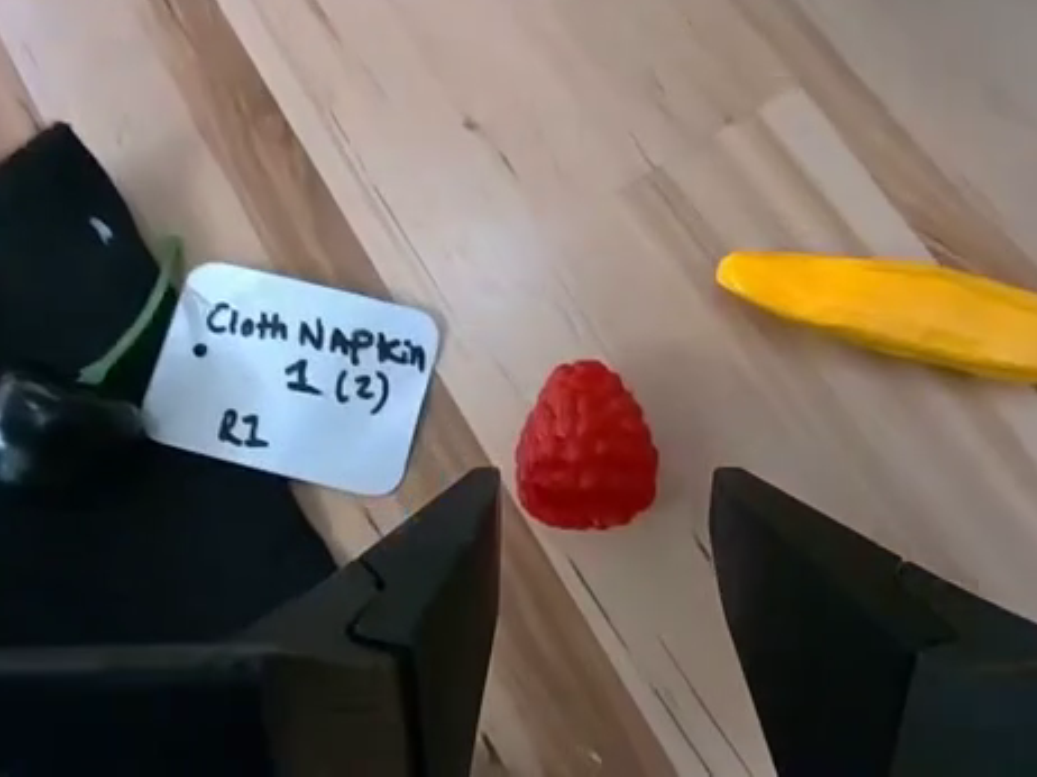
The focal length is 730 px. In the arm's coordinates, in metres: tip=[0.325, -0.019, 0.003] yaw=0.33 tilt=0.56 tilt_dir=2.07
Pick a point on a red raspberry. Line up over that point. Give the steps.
Red raspberry: pixel (584, 443)
Going straight down, the gripper lands at: (619, 506)
Gap right in the picture ~ -0.005 m
Gap up in the picture ~ 0.010 m
Picture right, in the arm's axes = (cos(yaw), sin(yaw)) = (cos(0.33), sin(0.33)) = (0.946, 0.324)
Picture up, in the arm's axes = (-sin(yaw), cos(yaw)) = (-0.324, 0.946)
Move = gap right * picture right + gap up * picture up = -0.005 * (0.946, 0.324) + 0.010 * (-0.324, 0.946) = (-0.008, 0.008) m
New position = tip + move = (0.325, -0.019) + (-0.008, 0.008) = (0.317, -0.011) m
Length of the move = sqrt((-0.008)**2 + 0.008**2) = 0.011 m
Lined up already (within 0.02 m)? 0.011 < 0.02, so yes
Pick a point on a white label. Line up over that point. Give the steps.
White label: pixel (290, 378)
Going straight down, the gripper lands at: (619, 506)
Gap right in the picture ~ -0.061 m
Gap up in the picture ~ 0.024 m
Picture right, in the arm's axes = (cos(yaw), sin(yaw)) = (cos(0.33), sin(0.33)) = (0.946, 0.324)
Picture up, in the arm's axes = (-sin(yaw), cos(yaw)) = (-0.324, 0.946)
Move = gap right * picture right + gap up * picture up = -0.061 * (0.946, 0.324) + 0.024 * (-0.324, 0.946) = (-0.065, 0.003) m
New position = tip + move = (0.325, -0.019) + (-0.065, 0.003) = (0.260, -0.016) m
Length of the move = sqrt((-0.065)**2 + 0.003**2) = 0.065 m
Lined up already (within 0.02 m)? 0.065 >= 0.02, so no
